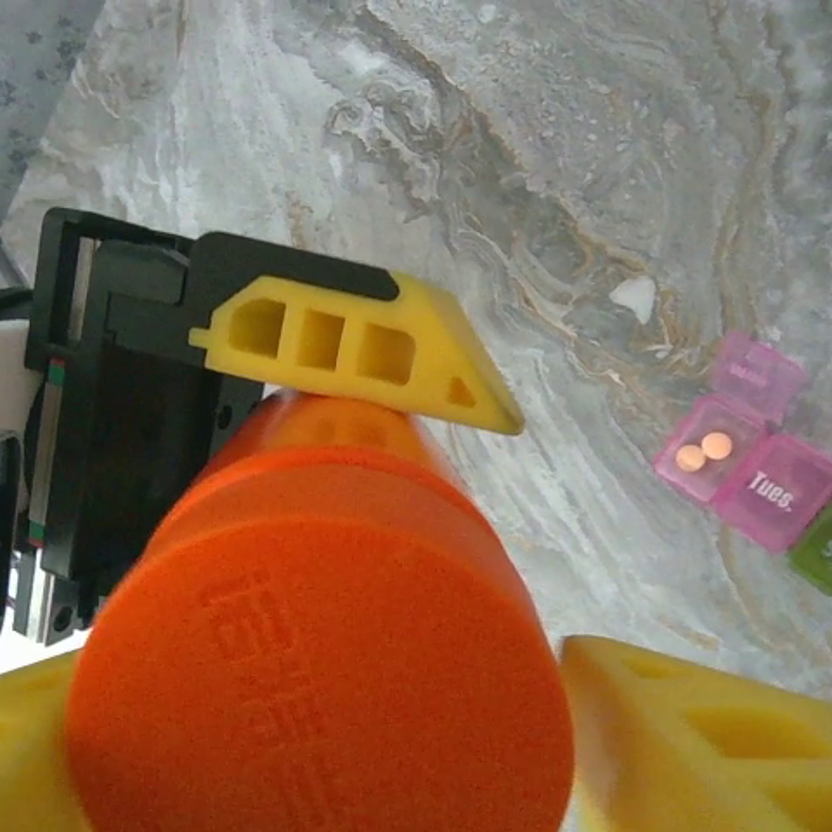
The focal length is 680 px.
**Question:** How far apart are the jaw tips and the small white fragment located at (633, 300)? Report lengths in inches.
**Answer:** about 10.6in

